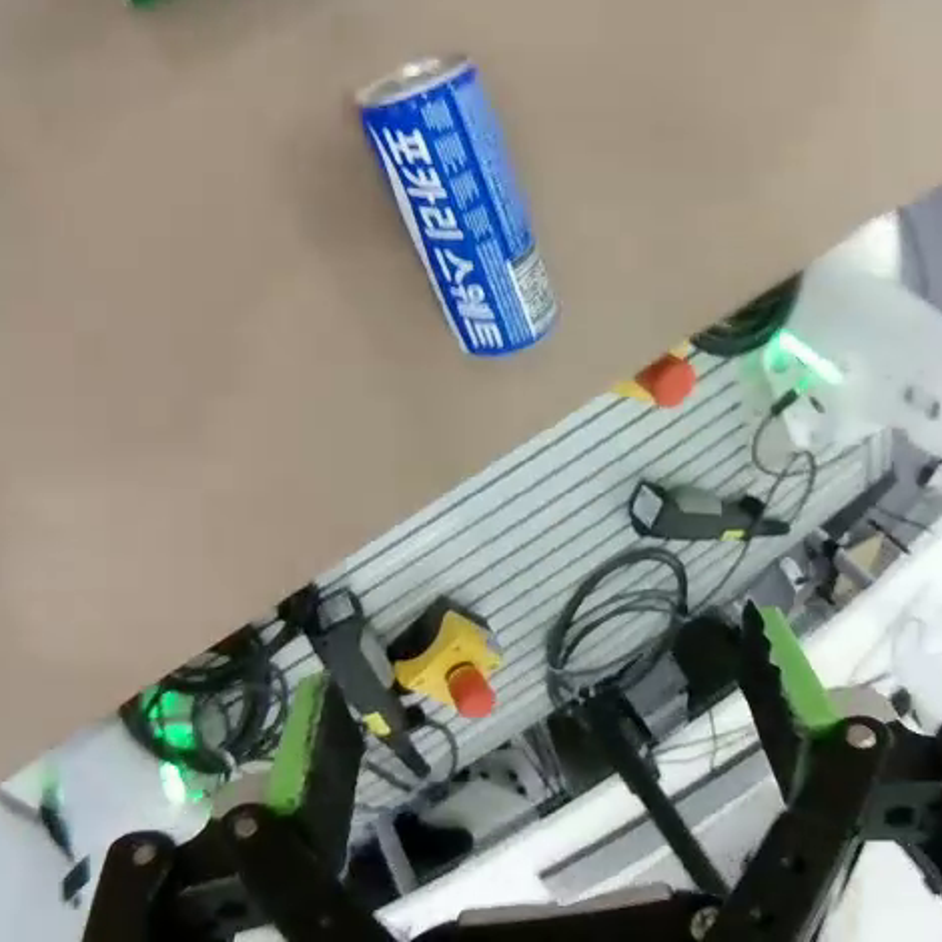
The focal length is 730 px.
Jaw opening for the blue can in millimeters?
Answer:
49 mm
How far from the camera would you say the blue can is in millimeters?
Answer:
260 mm
